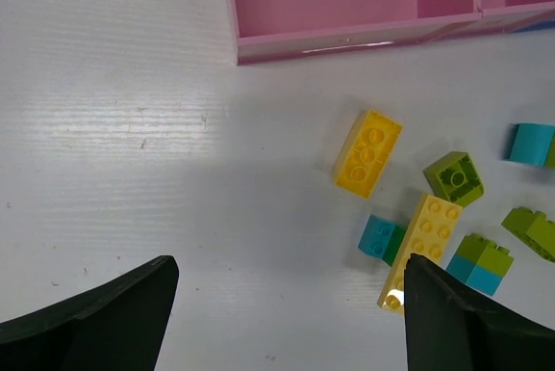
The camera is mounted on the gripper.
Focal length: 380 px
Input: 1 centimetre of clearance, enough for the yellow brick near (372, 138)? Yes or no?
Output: no
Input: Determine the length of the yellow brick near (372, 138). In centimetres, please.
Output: 6.2
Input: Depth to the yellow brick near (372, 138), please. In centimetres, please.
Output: 28.7
